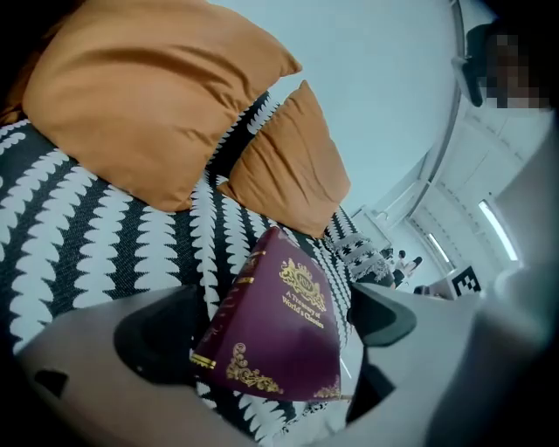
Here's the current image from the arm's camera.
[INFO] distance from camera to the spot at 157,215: 14 centimeters
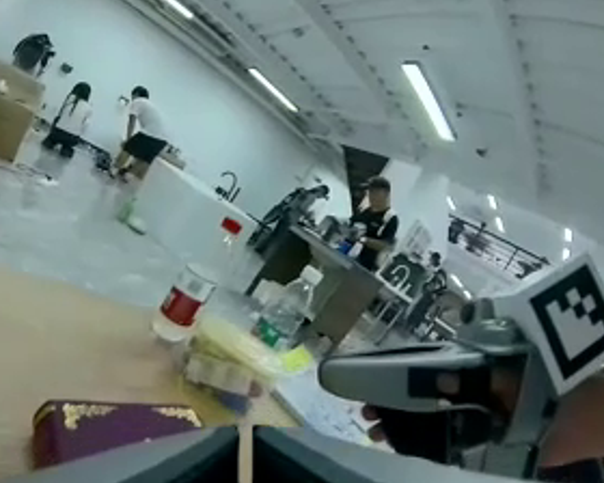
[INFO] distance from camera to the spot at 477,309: 22 centimeters
